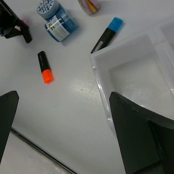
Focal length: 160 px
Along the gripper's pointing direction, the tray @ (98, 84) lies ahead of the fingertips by 0.091m.
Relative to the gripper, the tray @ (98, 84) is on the right.
